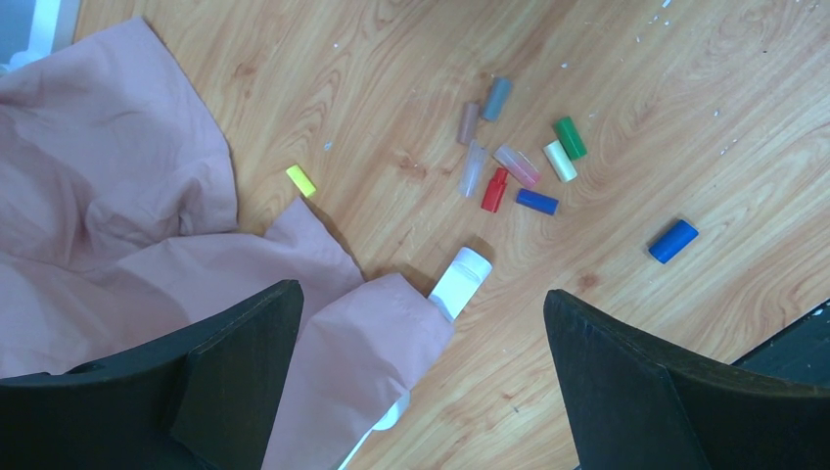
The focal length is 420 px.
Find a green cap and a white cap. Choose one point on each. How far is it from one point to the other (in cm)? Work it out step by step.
Green cap: pixel (566, 129), depth ~ 29.8 cm
White cap: pixel (468, 271), depth ~ 33.4 cm
Offset across the image ~ 12.2 cm
Depth offset = 33.4 - 29.8 = 3.6 cm
Straight-line distance = sqrt(offset across the image**2 + depth offset**2) = sqrt(12.2**2 + 3.6**2) = 12.7 cm
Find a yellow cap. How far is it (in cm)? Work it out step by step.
Location: (298, 176)
Edges: (291, 167), (312, 194)
Span in the image = sqrt((312 - 291)**2 + (194 - 167)**2) = 34 px
Physical span ~ 3.1 cm
Distance from the camera = focal length * physical span / span in the image = 420 * 3.1 / 34 = 38.3 cm
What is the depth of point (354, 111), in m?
0.359
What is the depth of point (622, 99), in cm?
28.9
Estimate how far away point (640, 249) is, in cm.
31.1
